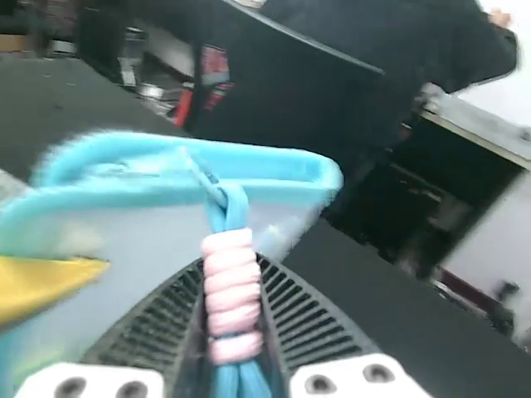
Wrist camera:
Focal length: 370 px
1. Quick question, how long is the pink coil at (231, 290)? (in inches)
Approximately 1.5 in
